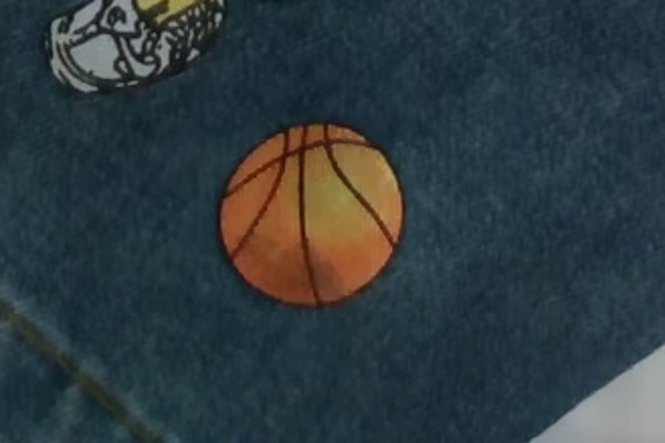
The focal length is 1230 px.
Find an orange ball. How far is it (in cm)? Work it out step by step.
Pixel: (314, 215)
Edges: (247, 282), (379, 150)
Span in the image = sqrt((379 - 247)^2 + (282 - 150)^2) = 187 px
Real span ≈ 2.8 cm
Distance from the camera = focal length * real span / span in the image = 1230 * 2.8 / 187 = 18.4 cm
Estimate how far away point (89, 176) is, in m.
0.186
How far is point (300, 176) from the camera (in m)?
0.189
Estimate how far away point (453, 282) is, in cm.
19.6
